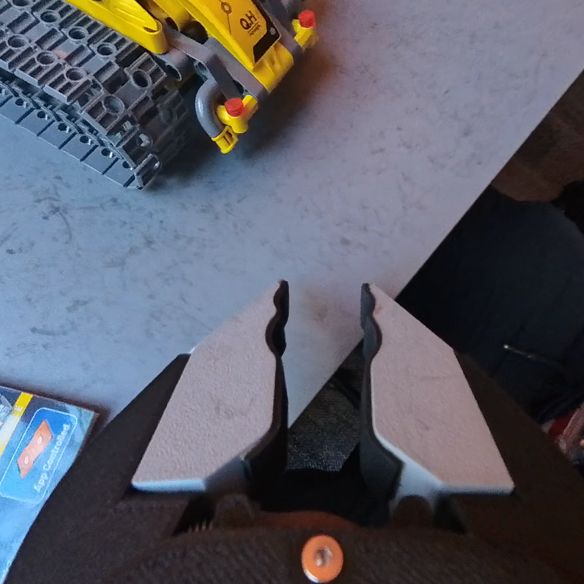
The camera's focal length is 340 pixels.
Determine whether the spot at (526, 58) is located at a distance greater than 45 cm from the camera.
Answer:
No
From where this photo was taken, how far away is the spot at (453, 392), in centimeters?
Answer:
7.7 cm
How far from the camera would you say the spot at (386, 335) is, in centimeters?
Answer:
9.8 cm
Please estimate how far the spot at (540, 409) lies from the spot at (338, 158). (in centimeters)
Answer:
23.4 cm
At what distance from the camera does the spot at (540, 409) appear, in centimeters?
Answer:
23.7 cm
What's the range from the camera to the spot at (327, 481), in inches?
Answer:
8.7 in
